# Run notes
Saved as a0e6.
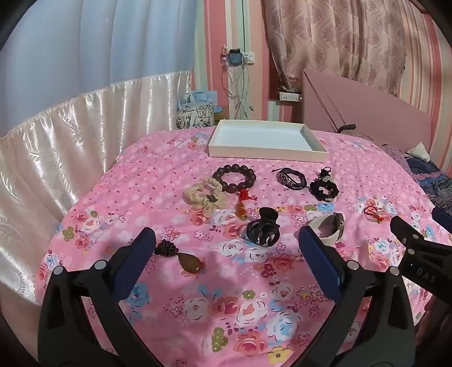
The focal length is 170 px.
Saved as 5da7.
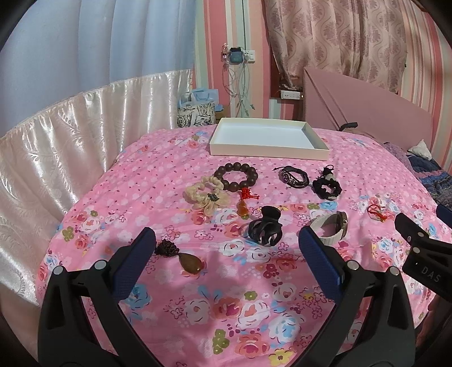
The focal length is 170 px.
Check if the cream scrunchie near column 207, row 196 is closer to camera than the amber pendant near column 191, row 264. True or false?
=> false
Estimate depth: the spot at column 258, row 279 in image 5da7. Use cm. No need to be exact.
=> around 19 cm
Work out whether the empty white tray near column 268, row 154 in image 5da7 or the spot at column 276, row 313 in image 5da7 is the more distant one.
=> the empty white tray near column 268, row 154 in image 5da7
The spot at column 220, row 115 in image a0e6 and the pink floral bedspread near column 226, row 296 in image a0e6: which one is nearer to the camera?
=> the pink floral bedspread near column 226, row 296 in image a0e6
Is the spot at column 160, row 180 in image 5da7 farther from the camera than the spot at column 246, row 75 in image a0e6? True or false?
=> false
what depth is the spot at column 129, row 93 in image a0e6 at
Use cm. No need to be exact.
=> around 49 cm
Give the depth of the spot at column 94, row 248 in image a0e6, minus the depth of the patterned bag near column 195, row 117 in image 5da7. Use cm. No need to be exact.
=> -61 cm
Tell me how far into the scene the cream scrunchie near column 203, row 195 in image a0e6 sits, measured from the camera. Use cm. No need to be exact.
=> around 33 cm
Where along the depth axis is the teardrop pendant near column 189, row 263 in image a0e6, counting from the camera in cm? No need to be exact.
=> around 22 cm
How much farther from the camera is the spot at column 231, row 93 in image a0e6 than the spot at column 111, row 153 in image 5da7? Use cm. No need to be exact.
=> 71 cm
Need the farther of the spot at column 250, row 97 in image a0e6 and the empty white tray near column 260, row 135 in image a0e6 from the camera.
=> the spot at column 250, row 97 in image a0e6
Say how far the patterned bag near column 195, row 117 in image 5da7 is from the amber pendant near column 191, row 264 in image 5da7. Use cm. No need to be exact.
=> around 76 cm
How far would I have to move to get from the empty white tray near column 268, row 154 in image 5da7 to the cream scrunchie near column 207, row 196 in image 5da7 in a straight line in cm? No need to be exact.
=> around 22 cm
